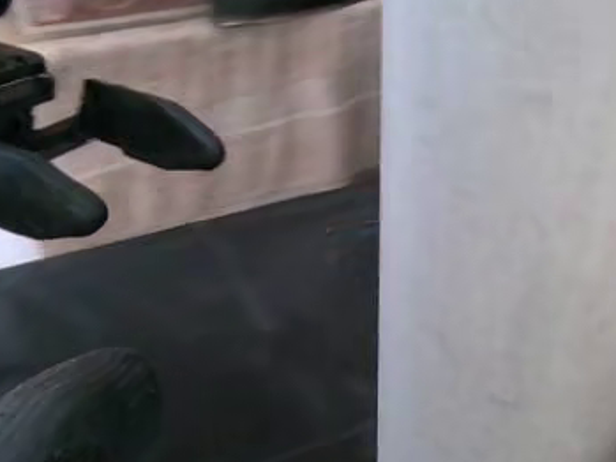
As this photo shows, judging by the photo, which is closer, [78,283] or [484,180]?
[484,180]

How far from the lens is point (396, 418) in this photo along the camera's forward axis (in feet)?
0.274

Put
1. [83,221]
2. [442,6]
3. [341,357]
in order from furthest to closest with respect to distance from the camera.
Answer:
[341,357], [83,221], [442,6]

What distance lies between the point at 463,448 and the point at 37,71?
26.6 cm

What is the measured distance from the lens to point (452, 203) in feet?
0.222

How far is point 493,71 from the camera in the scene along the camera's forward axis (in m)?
0.062

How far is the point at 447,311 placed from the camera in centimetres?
7.2

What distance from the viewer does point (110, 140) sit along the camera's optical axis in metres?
0.322

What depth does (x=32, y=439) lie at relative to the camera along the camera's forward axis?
0.230 ft

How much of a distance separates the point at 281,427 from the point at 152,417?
9.65 inches

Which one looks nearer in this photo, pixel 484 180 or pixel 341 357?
pixel 484 180

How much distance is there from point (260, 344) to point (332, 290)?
0.206 feet

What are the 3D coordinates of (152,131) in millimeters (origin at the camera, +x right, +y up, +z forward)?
(-65, 41, 310)

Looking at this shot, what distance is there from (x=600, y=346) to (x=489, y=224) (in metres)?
0.018

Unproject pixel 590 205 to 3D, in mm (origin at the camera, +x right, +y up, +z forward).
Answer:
(26, 2, 64)

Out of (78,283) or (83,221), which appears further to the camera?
(78,283)

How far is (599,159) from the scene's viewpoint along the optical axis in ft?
0.205

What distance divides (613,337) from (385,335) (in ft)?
0.080

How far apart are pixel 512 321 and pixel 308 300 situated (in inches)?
13.67

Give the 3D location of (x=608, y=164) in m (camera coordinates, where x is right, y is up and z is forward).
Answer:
(0.026, 0.006, 0.063)

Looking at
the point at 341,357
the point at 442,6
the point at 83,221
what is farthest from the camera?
the point at 341,357

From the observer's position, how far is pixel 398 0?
66mm

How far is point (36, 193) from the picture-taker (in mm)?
242
